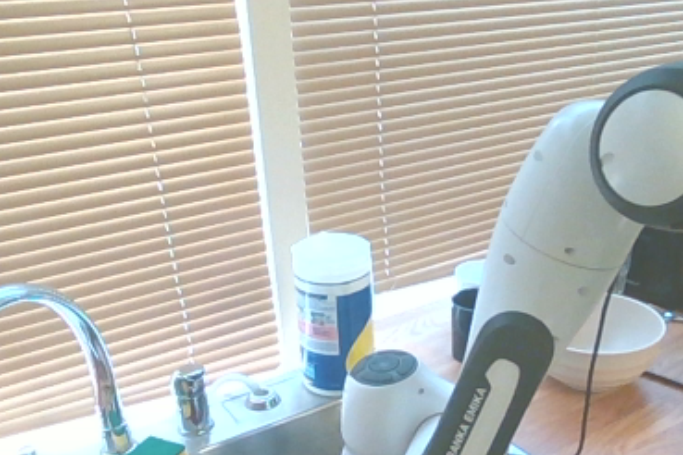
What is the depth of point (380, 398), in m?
0.716
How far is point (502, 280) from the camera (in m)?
0.552
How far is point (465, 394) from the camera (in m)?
0.567
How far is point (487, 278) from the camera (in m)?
0.559
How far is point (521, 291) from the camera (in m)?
0.549
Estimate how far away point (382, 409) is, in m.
0.720
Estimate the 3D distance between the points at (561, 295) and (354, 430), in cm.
28.5
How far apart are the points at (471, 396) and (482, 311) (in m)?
0.066
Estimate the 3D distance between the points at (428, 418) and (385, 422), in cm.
14.0
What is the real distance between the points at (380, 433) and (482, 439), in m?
0.101
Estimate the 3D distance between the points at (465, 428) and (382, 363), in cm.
18.3
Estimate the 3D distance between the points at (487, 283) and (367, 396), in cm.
21.6
